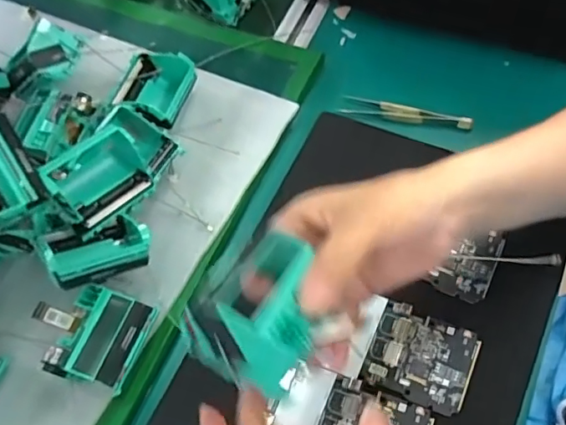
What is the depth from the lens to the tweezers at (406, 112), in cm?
49.3
